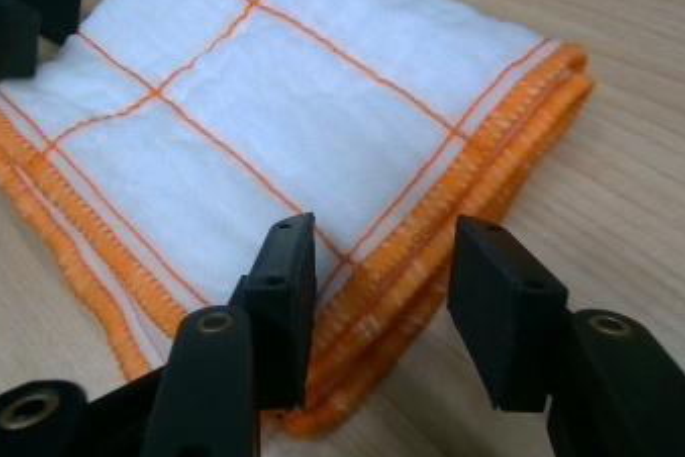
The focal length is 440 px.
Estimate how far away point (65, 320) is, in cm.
12.8
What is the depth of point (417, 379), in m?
0.107
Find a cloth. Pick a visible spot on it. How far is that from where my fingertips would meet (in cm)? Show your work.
Where the fingertips would meet: pixel (375, 257), depth ≈ 11.2 cm
Cloth: pixel (229, 110), depth ≈ 12.9 cm
Forward = object depth − fingertip depth = 12.9 − 11.2 = 1.7 cm
Right of the fingertips ≈ -4.2 cm
Down from the fingertips ≈ -4.2 cm
Distance = √(forward² + right² + down²) = √(1.7² + (-4.2)² + (-4.2)²) = 6.2 cm
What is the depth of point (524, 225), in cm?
12.2
